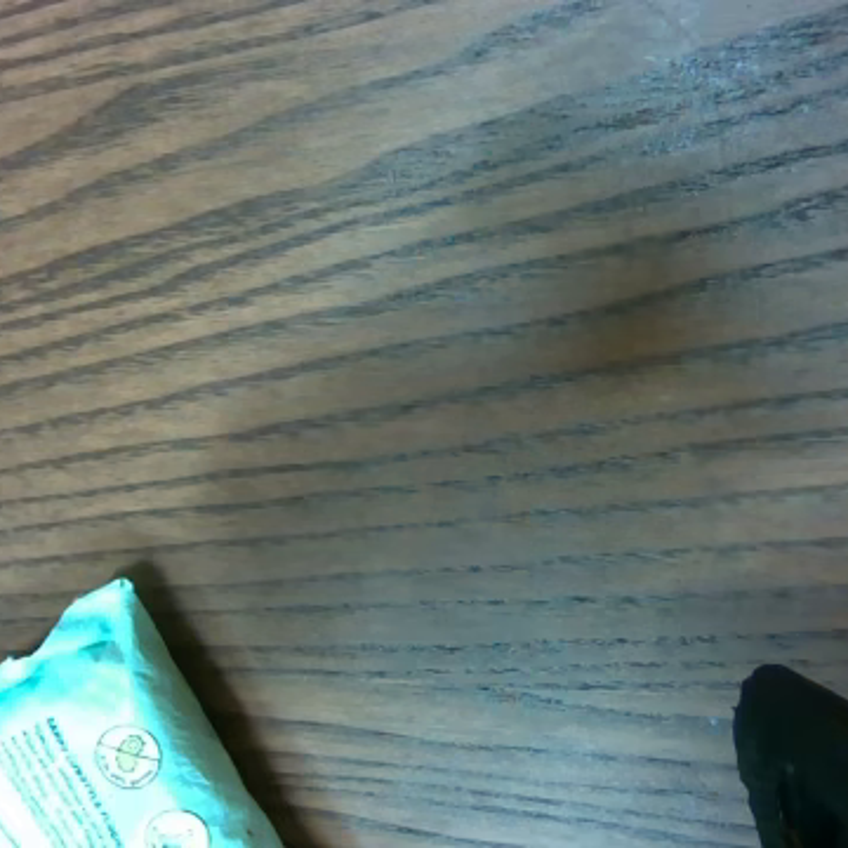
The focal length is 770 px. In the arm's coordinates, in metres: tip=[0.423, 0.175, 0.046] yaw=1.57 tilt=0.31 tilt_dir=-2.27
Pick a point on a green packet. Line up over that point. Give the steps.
Green packet: pixel (104, 773)
Where the gripper would land: (439, 544)
Offset right in the picture ≈ -0.060 m
Offset up in the picture ≈ -0.045 m
Picture right, in the arm's axes = (cos(yaw), sin(yaw)) = (cos(1.57), sin(1.57)) = (0.001, 1.000)
Picture up, in the arm's axes = (-sin(yaw), cos(yaw)) = (-1.000, 0.001)
Move = offset right × picture right + offset up × picture up = -0.060 × (0.001, 1.000) + (-0.045) × (-1.000, 0.001) = (0.045, -0.060) m
Target = tip + move = (0.423, 0.175) + (0.045, -0.060) = (0.468, 0.115) m
Length of the move = √(0.045² + (-0.060)²) = 0.075 m
Lined up before moving (within 0.02 m)? 0.075 ≥ 0.02, so no
